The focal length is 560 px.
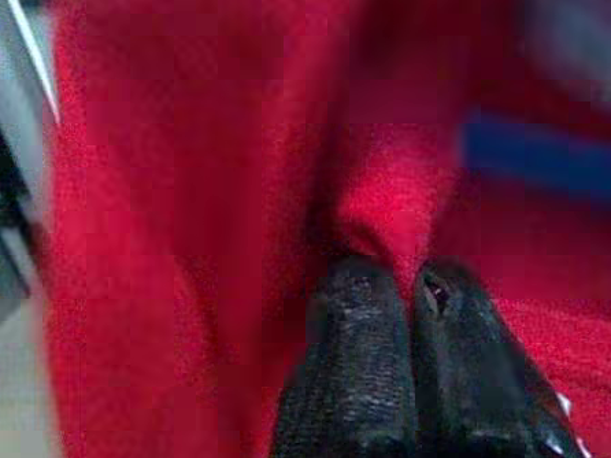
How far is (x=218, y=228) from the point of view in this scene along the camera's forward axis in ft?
0.295

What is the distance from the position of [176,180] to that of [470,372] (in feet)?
0.173

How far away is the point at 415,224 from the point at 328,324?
24mm

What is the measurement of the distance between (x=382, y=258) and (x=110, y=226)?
0.136 ft

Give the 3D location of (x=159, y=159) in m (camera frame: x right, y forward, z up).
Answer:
(-0.022, 0.088, 0.011)

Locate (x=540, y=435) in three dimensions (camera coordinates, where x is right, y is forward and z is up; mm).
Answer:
(24, 56, -22)

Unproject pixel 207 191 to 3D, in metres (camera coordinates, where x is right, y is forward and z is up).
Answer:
(-0.015, 0.089, 0.006)

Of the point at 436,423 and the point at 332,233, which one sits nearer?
the point at 436,423

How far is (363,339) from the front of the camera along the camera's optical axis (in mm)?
65

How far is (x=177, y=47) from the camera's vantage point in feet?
0.275

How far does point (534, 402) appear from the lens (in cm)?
5.9

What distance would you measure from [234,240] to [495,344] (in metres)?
0.043

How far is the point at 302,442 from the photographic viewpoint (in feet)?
0.191

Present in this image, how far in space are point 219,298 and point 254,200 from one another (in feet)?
0.056

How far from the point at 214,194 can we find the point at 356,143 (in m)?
0.024

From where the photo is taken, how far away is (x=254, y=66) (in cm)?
8.2

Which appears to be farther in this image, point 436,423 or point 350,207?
point 350,207

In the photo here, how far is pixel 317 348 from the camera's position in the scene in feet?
0.217

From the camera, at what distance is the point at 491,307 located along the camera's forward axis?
7.2cm

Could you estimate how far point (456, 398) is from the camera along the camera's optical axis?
0.061 metres

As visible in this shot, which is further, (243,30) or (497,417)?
(243,30)
